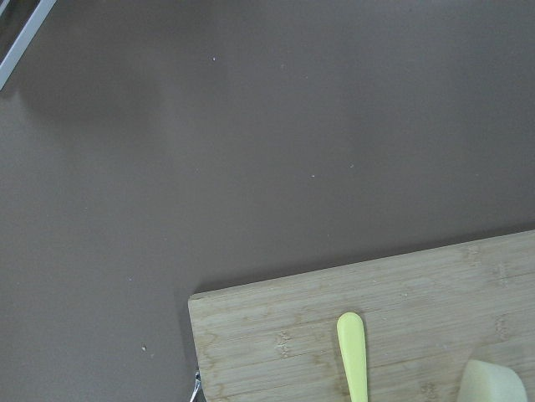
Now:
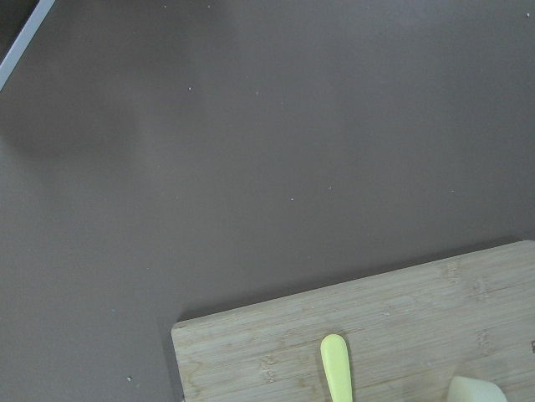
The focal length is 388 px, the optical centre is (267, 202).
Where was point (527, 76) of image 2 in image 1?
out of view
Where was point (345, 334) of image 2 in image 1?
[362, 313]
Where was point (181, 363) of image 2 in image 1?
[197, 334]
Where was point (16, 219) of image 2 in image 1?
[34, 183]
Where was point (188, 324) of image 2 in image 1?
[205, 296]
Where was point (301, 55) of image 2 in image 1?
[328, 29]
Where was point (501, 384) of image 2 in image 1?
[517, 370]
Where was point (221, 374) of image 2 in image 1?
[237, 347]
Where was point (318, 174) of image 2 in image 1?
[340, 151]
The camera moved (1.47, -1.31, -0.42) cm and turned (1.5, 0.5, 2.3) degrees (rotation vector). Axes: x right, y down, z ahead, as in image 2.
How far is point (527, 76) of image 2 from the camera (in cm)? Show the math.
Same point in image 1: out of view, so can't triangulate
Depth ≈ 36.6 cm
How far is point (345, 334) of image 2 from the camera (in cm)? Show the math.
Same point in image 1: (362, 313)
Lens distortion: small
Corrected for the turn = (362, 313) rotated by (-1.5, -0.5, -2.3) degrees = (364, 320)
Shift in x = 364 - 345 = 19 px
Pixels from centre = 364 - 267 = 97 px
Depth = (focal length × move right - pixels from centre × move ahead) / shift = (388 × 1.47 - 97 × (-0.42)) / 19 = (570.36 - (-40.74)) / 19 = 611.1 / 19 = 32.2 cm
